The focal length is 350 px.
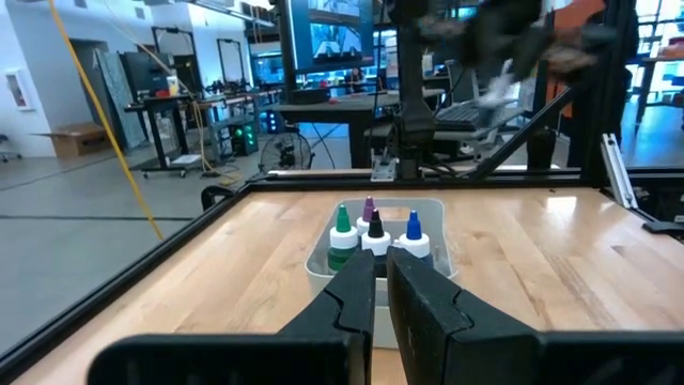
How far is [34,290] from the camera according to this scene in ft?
6.661

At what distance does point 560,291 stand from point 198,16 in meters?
5.945

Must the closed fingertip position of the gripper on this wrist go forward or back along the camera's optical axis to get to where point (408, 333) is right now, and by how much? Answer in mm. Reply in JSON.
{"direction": "back", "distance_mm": 27}

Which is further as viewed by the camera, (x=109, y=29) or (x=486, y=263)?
(x=109, y=29)

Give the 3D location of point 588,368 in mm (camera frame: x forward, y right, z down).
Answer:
(36, 26, 18)

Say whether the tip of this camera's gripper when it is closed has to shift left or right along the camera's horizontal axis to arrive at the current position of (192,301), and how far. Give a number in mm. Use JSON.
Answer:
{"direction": "left", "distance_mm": 198}

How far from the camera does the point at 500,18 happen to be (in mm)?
328

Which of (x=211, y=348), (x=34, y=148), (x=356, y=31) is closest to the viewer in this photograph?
(x=211, y=348)

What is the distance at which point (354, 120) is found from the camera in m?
1.169

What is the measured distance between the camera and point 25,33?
481.0 centimetres

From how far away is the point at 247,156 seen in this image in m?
5.089

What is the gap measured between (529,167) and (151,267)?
2.577 ft

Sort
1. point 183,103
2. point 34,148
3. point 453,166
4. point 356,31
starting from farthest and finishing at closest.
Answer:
point 34,148
point 183,103
point 356,31
point 453,166

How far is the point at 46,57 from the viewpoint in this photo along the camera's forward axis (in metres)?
5.060

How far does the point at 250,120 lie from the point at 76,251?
3015 millimetres

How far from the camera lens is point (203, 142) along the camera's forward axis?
5.096 metres

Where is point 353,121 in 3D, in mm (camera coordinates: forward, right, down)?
(1175, 29, -255)

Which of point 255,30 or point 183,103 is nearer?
point 183,103

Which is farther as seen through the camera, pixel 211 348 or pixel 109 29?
pixel 109 29

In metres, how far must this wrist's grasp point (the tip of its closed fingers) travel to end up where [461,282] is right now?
0.349

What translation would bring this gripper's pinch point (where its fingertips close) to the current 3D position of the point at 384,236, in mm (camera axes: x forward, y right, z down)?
(217, 27, 19)

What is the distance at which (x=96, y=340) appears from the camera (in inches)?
14.53

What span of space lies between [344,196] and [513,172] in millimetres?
377

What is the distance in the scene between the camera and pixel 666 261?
42.7cm

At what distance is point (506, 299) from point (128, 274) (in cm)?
48.2

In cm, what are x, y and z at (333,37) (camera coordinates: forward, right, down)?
(144.7, -4.5, -66.5)

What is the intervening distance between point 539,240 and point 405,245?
0.297 metres
